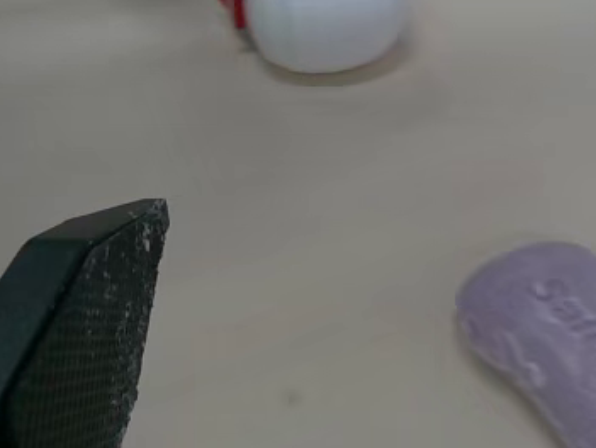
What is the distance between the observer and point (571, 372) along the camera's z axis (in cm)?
18.1

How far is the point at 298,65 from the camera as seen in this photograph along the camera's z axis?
0.268m

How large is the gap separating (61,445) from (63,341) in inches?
0.41

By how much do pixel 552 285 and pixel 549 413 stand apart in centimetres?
3.8

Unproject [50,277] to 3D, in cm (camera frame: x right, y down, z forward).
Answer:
(-2.6, 0.5, 7.0)

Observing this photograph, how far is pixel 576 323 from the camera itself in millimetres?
188

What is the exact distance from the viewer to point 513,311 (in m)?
0.193

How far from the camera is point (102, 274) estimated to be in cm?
7.8

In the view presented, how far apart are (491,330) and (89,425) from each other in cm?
14.0

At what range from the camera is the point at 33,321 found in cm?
6.5

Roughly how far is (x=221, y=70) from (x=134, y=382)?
0.203m

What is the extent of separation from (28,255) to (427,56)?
23.7 centimetres

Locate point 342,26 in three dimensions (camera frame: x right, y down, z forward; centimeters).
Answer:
(1.7, -7.8, 25.5)

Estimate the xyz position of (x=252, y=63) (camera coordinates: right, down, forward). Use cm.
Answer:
(-1.9, -6.8, 27.9)

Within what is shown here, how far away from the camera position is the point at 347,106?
10.32 inches

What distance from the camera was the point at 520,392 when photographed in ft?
0.596

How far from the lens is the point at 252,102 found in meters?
0.262
